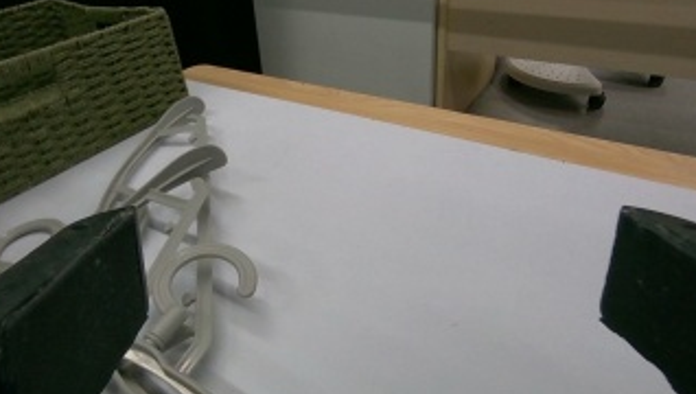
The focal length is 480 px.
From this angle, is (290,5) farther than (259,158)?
Yes

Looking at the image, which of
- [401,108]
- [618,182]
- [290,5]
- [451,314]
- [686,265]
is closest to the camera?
[686,265]

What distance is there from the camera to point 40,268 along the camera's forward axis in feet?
0.218

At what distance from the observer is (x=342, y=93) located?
635 millimetres

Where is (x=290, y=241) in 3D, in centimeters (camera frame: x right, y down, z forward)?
(-4.6, 3.5, 37.0)

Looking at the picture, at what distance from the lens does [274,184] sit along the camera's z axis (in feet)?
1.435

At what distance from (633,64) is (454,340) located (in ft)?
4.346

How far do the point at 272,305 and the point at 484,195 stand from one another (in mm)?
201

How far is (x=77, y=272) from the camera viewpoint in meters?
0.069

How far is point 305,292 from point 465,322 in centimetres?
10.6

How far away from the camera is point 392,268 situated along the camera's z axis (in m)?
0.340

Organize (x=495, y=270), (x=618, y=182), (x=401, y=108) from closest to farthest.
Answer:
(x=495, y=270) → (x=618, y=182) → (x=401, y=108)

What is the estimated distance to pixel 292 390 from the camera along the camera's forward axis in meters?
0.266

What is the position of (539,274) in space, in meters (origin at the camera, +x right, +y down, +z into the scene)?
(0.129, 0.053, 0.327)

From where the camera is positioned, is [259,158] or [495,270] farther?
[259,158]

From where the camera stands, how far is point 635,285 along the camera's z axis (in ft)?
0.288

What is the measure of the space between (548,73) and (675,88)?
0.506m

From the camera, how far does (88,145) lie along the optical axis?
1.628 ft

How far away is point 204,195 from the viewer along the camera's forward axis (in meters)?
0.394

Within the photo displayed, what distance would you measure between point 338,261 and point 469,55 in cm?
154.5

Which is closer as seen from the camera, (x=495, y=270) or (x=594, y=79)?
(x=495, y=270)

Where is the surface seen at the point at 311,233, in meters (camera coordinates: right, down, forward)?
(-0.029, 0.029, 0.377)

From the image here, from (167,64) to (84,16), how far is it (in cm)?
18.1
